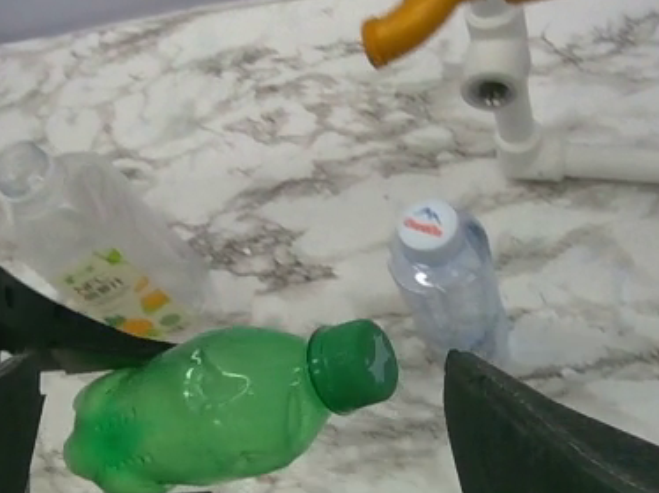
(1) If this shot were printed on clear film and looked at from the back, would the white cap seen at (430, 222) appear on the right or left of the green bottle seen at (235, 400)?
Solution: Left
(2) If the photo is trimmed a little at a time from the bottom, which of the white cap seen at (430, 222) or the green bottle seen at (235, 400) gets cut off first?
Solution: The green bottle
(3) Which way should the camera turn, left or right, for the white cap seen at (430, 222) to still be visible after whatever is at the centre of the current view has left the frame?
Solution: Right
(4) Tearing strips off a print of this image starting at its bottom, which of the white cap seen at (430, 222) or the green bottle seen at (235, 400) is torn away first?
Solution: The green bottle
